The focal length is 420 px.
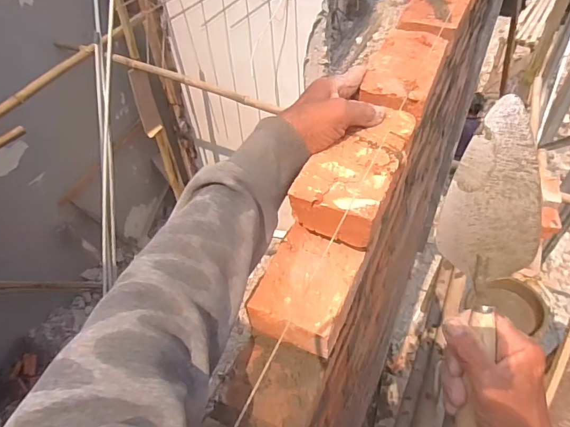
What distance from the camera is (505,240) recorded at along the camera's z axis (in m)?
0.41

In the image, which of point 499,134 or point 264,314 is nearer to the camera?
point 264,314

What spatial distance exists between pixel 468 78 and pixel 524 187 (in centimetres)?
98.7

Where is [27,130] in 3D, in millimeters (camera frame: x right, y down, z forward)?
(-1432, -470, 2446)

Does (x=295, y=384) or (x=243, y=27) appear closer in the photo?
(x=295, y=384)

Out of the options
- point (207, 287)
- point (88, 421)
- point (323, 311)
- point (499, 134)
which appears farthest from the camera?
point (499, 134)

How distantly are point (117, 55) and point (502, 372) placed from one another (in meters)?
2.81

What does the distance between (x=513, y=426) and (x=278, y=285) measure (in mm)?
219

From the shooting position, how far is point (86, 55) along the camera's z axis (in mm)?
2548

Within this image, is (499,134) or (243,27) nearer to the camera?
(499,134)

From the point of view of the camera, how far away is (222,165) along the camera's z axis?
0.34 meters

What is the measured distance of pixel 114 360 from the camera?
0.26 m

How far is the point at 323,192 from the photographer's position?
361 mm

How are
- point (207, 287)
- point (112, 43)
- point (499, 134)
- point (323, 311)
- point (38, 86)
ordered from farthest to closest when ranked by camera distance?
point (112, 43) > point (38, 86) > point (499, 134) > point (323, 311) > point (207, 287)

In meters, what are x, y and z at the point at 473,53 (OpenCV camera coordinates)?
(0.560, -0.476, 1.209)

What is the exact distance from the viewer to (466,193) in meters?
0.42

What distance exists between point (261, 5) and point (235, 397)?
2669 mm

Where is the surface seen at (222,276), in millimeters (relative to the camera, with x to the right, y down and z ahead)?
(-46, 47, 323)

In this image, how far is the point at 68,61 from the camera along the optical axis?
250.1 centimetres

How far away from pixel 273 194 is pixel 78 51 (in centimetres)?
260.6

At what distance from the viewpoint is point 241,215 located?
34.0 centimetres

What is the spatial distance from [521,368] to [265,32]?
271.6cm

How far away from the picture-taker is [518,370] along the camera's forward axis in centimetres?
35.2
